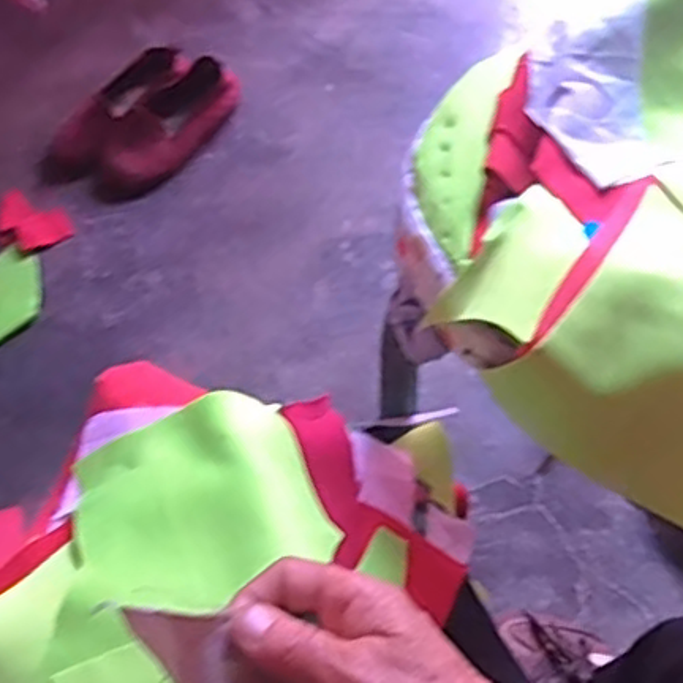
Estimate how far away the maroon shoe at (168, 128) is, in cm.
105.2
